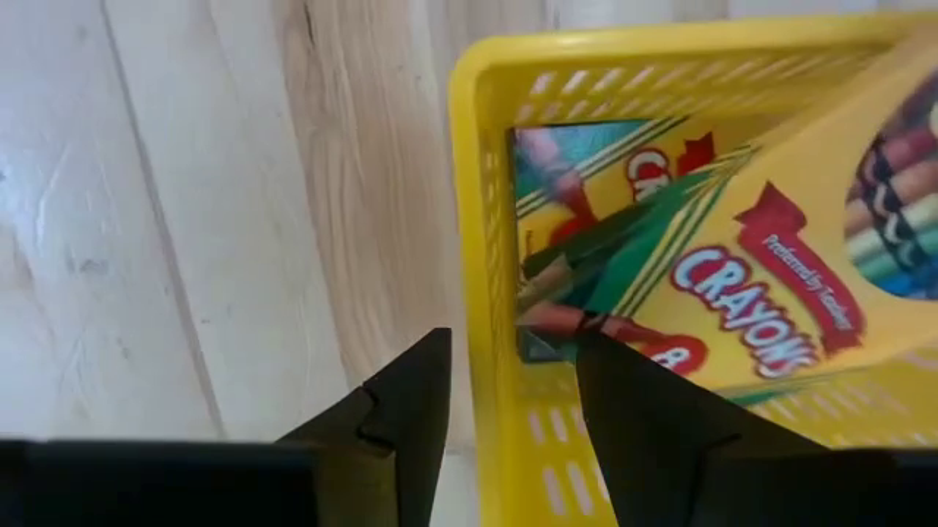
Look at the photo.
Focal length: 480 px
- Approach-axis distance from fingertips to the slotted yellow bin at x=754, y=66, please. Answer in millimeters. Just the number.
= 8
- Teleop check: in the wrist view, should I jog up or down to line up with the slotted yellow bin, and how far (millimeters)? Just the number. Use signs: + is up.
= +60
- sideways offset the slotted yellow bin vs gripper
Answer in millimeters. Just the number. Count right as positive.
= +47
